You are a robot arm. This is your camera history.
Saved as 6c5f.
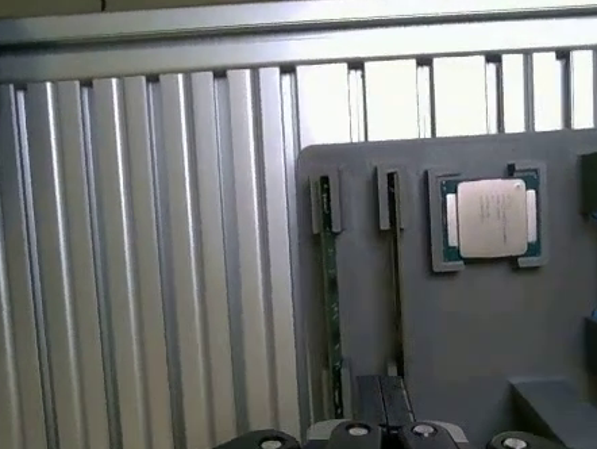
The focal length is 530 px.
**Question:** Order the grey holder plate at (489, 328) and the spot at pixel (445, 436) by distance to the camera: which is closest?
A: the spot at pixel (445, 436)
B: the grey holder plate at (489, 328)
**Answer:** A

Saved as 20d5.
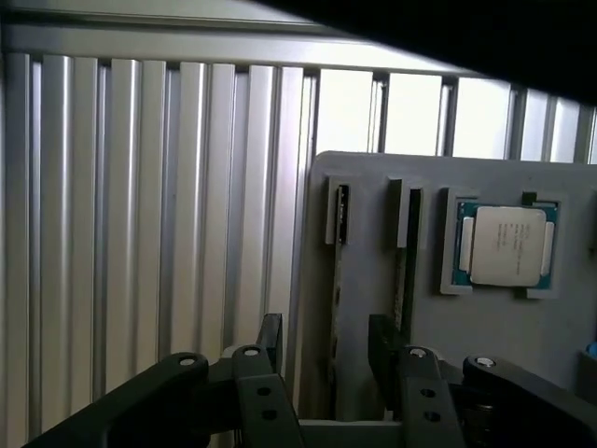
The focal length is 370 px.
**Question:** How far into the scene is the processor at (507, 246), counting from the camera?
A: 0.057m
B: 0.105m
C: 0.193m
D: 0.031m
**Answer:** C

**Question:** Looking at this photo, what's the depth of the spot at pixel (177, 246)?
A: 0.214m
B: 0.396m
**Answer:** A

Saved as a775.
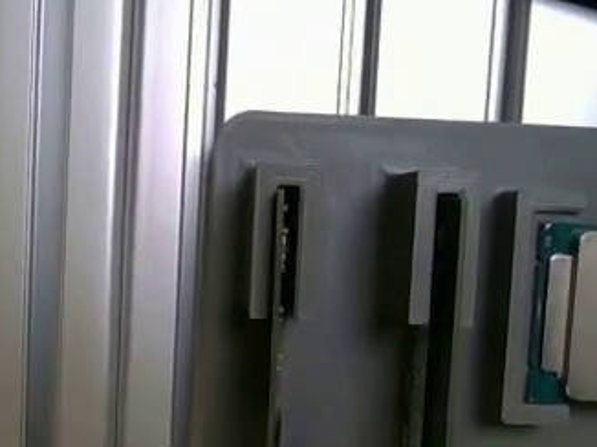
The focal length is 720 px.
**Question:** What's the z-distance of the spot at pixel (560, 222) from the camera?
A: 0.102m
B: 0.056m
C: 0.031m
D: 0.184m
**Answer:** D

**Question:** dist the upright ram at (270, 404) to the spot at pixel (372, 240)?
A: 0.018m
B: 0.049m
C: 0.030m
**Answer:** B

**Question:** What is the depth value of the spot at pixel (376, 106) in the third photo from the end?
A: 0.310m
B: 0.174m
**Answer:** A

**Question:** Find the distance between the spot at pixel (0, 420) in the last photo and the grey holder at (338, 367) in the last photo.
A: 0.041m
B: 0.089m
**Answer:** B

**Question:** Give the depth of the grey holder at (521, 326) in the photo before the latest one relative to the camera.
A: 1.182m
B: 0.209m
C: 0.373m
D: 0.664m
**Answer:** B

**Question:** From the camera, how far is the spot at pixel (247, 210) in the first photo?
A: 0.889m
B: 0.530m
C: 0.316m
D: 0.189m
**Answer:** C

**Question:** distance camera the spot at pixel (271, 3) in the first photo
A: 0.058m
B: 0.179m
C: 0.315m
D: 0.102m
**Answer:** C

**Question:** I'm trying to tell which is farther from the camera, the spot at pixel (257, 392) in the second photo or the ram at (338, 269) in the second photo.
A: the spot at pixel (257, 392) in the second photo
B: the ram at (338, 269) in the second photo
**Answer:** B

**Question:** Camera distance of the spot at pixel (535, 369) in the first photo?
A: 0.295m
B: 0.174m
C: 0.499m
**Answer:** A

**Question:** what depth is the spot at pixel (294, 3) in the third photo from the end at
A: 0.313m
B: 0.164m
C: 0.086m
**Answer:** A

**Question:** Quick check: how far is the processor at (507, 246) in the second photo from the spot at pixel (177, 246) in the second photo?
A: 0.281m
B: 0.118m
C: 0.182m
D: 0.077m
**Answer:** C

